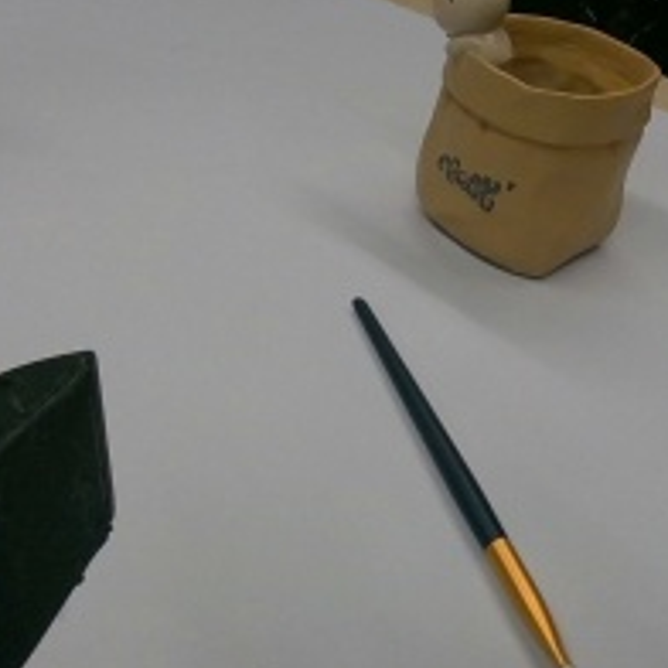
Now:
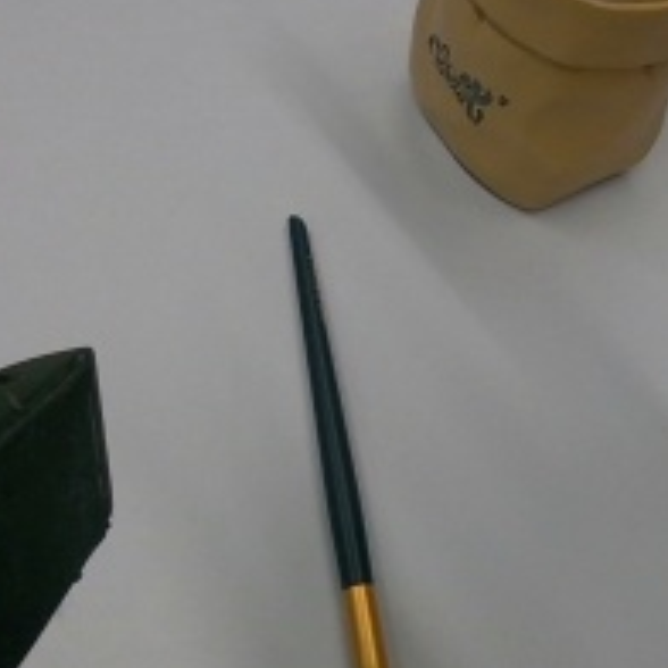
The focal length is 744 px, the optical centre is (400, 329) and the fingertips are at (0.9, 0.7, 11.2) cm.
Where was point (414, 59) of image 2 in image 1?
[420, 186]
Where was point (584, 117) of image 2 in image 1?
[573, 188]
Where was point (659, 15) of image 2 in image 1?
[614, 102]
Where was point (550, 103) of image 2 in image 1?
[549, 178]
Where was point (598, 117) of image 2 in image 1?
[582, 187]
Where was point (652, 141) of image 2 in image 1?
[617, 216]
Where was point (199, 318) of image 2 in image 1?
[295, 377]
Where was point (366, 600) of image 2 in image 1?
[508, 549]
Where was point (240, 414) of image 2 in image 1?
[352, 440]
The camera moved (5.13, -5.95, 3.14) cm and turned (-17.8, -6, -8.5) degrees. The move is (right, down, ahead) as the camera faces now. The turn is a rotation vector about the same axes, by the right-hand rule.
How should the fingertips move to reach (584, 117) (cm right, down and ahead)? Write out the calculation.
Same point in image 1: (573, 188)
Lens distortion: small
Corrected for the turn = (573, 188) rotated by (17.8, 6, 8.5) degrees = (724, -45)
Parallax in y = -45 - 117 = -162 px
Pixels from centre = -45 - 329 = -374 px
Depth = (focal length × move down - pixels from centre × move ahead) / parallax = (744 × (-5.95) - (-374) × 3.14) / (-162) = (-4426.8 - (-1174.36)) / (-162) = -3252.44 / (-162) = 20.1 cm
Right of the camera = (x - centre x) × depth / focal length = (584 - 400) × 20.1 / 744 = 5.0 cm
Down from the camera = (y - centre y) × depth / focal length = (117 - 329) × 20.1 / 744 = -5.7 cm
From the fingertips = (right, down, depth) - fingertips = (5.0, -5.7, 20.1) - (0.9, 0.7, 11.2) = (4.1, -6.4, 8.9) cm
Would the fingertips close on that exact spot? no
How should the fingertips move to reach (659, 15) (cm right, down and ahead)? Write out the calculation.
Same point in image 1: (614, 102)
Lens distortion: small
Corrected for the turn = (614, 102) rotated by (17.8, 6, 8.5) degrees = (802, -153)
Parallax in y = -153 - 15 = -168 px
Pixels from centre = -153 - 329 = -482 px
Depth = (focal length × move down - pixels from centre × move ahead) / parallax = (744 × (-5.95) - (-482) × 3.14) / (-168) = (-4426.8 - (-1513.48)) / (-168) = -2913.32 / (-168) = 17.3 cm
Right of the camera = (x - centre x) × depth / focal length = (659 - 400) × 17.3 / 744 = 6.0 cm
Down from the camera = (y - centre y) × depth / focal length = (15 - 329) × 17.3 / 744 = -7.3 cm
From the fingertips = (right, down, depth) - fingertips = (6.0, -7.3, 17.3) - (0.9, 0.7, 11.2) = (5.1, -8.0, 6.1) cm
Would the fingertips close on that exact spot? no
